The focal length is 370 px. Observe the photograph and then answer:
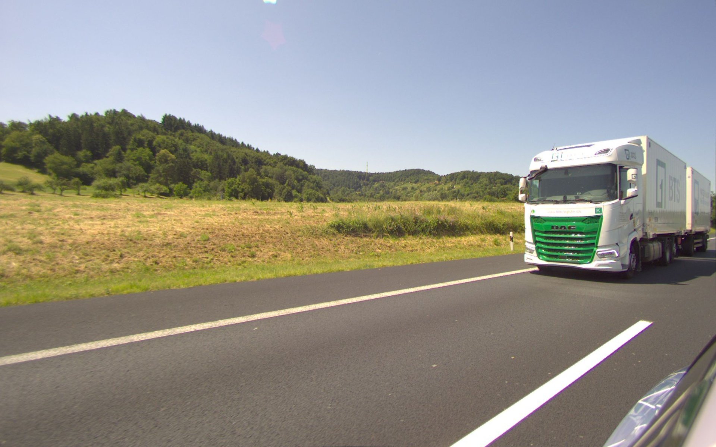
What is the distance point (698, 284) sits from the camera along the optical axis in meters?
9.11

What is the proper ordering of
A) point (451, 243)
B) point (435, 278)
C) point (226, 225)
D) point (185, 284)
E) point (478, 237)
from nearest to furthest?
point (185, 284) → point (435, 278) → point (226, 225) → point (451, 243) → point (478, 237)

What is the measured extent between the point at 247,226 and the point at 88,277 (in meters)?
6.42

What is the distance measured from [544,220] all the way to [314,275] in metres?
6.71

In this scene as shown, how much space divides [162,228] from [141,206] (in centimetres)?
545

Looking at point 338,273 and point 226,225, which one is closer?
point 338,273

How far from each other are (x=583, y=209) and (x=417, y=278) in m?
4.80

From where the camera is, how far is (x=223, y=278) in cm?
911

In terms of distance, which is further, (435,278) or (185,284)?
(435,278)

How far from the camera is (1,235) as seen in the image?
34.2 feet

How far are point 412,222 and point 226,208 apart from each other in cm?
1011

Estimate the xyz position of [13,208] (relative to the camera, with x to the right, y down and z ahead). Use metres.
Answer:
(-12.71, -0.39, 13.86)

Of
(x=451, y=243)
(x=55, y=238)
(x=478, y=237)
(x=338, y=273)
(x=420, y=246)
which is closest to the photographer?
(x=338, y=273)

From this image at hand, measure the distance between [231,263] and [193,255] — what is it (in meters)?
1.23

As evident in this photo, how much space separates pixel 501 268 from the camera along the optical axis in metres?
12.1

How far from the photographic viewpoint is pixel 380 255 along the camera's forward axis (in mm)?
15986

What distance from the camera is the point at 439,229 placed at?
21.9 m

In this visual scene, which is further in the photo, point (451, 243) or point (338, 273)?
point (451, 243)

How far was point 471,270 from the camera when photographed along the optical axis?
11.0 m

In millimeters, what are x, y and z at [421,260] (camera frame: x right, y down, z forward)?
(2588, 1513, 13935)

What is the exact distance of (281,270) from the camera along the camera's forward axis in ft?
34.0

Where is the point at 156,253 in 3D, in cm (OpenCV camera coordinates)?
(-614, 103, 1153)

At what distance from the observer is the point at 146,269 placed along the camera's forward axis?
10504 mm
